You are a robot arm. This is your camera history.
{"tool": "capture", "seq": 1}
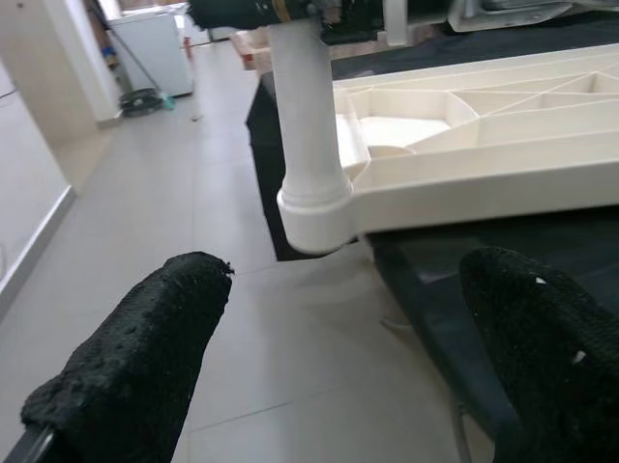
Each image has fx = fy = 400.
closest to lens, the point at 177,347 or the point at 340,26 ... point at 177,347
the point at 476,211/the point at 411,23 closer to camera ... point at 411,23
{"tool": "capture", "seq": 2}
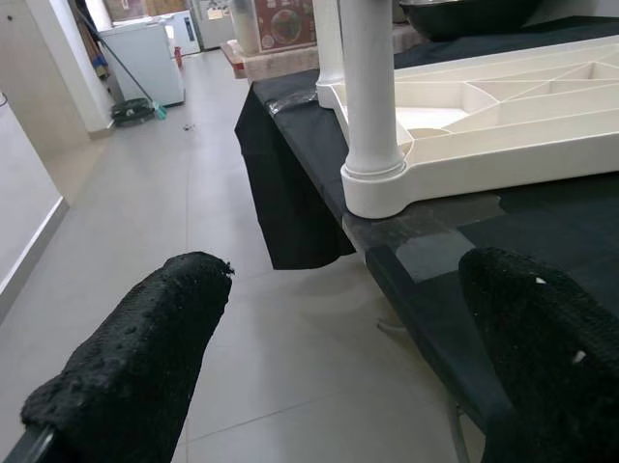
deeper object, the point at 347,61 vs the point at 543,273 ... point at 347,61
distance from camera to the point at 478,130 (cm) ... 30.2
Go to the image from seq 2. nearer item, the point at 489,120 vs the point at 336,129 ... point at 489,120
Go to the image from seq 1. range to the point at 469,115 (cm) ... 37.7
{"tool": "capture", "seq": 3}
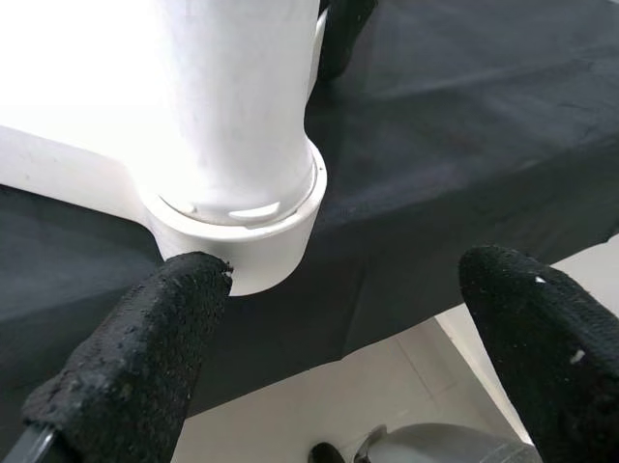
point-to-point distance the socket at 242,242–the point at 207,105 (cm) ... 3.6
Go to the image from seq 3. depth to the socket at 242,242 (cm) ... 10.0
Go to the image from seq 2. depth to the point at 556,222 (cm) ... 26.7
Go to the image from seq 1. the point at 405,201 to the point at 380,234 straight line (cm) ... 3.1
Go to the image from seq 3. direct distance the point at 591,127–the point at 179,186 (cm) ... 26.2
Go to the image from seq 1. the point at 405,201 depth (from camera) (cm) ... 27.5
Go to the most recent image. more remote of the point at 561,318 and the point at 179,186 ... point at 179,186
